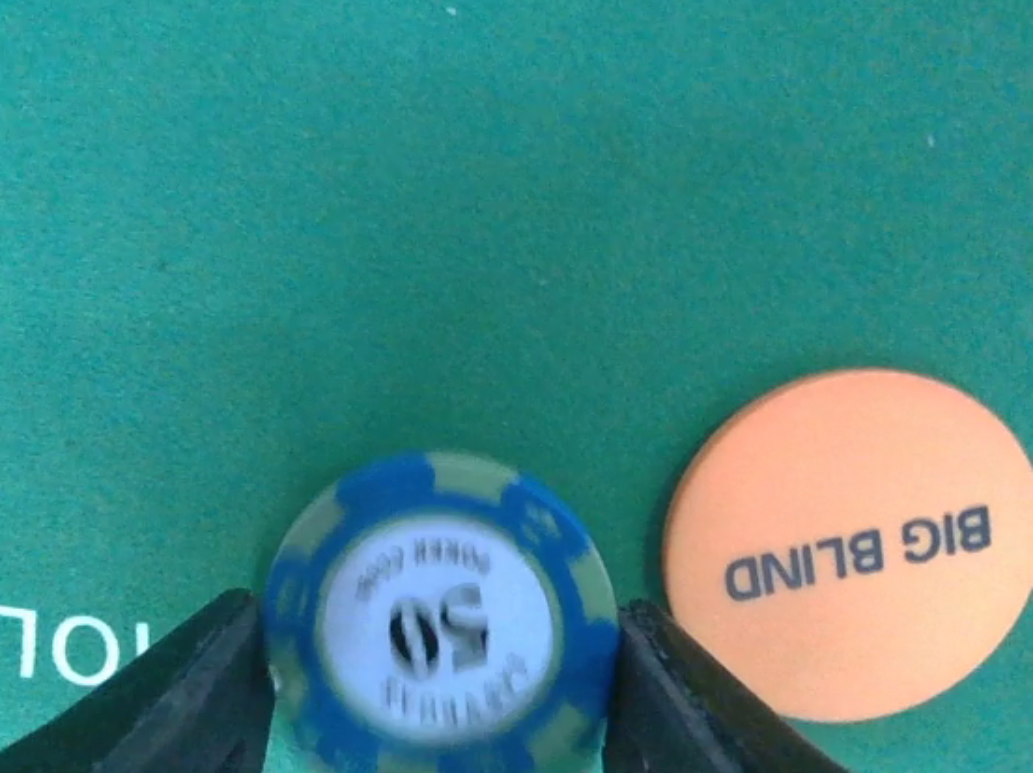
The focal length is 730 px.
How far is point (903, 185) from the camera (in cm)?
8.9
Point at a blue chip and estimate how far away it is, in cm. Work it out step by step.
Pixel: (441, 613)
Edge pixels: (268, 634), (617, 634)
Size in pixels = 617 - 268 = 349 px
True size: about 3.9 cm
Distance = focal length * true size / size in pixels = 730 * 3.9 / 349 = 8.2 cm
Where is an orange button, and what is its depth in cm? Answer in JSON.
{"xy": [849, 540], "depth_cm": 9.4}
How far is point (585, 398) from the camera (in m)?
0.094
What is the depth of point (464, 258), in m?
0.091
